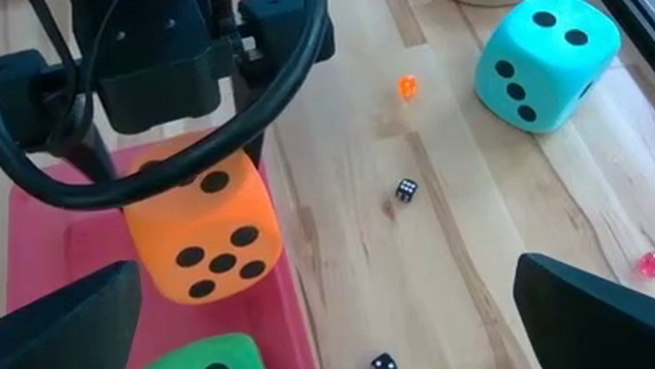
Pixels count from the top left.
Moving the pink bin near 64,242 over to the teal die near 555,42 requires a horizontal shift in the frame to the right.
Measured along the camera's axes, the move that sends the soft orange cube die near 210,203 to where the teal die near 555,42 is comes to 23.7 cm right, 12.2 cm up and 16.3 cm forward.
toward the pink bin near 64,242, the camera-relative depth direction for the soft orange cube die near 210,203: farther
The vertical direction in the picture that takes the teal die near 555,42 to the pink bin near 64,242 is down.
